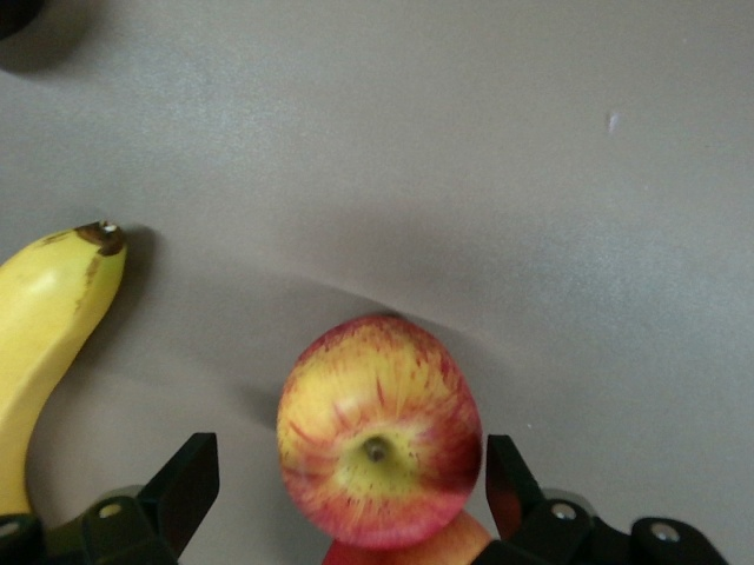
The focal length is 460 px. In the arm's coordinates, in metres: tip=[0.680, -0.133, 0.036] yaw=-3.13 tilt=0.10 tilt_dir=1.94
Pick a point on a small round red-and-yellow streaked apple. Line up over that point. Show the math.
Small round red-and-yellow streaked apple: pixel (379, 445)
Spot straight below the gripper: (352, 460)
Offset right in the image ~ 0.010 m
Offset up in the image ~ 0.018 m
Image right, in the arm's axes = (cos(yaw), sin(yaw)) = (cos(-3.13), sin(-3.13)) = (-1.000, -0.012)
Image up, in the arm's axes = (-sin(yaw), cos(yaw)) = (0.012, -1.000)
Move = offset right * image right + offset up * image up = 0.010 * (-1.000, -0.012) + 0.018 * (0.012, -1.000) = (-0.010, -0.018) m
New position = tip + move = (0.680, -0.133) + (-0.010, -0.018) = (0.670, -0.151) m
Distance to move = sqrt((-0.010)**2 + (-0.018)**2) = 0.021 m
Already lined up (within 0.02 m)? 0.021 >= 0.02, so no
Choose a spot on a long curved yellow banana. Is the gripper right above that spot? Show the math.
Long curved yellow banana: pixel (41, 341)
Spot straight below the gripper: (352, 460)
Offset right in the image ~ -0.107 m
Offset up in the image ~ 0.045 m
Image right, in the arm's axes = (cos(yaw), sin(yaw)) = (cos(-3.13), sin(-3.13)) = (-1.000, -0.012)
Image up, in the arm's axes = (-sin(yaw), cos(yaw)) = (0.012, -1.000)
Move = offset right * image right + offset up * image up = -0.107 * (-1.000, -0.012) + 0.045 * (0.012, -1.000) = (0.108, -0.044) m
New position = tip + move = (0.680, -0.133) + (0.108, -0.044) = (0.788, -0.177) m
Distance to move = sqrt(0.108**2 + (-0.044)**2) = 0.117 m
Lined up (within 0.02 m)? 0.117 >= 0.02, so no
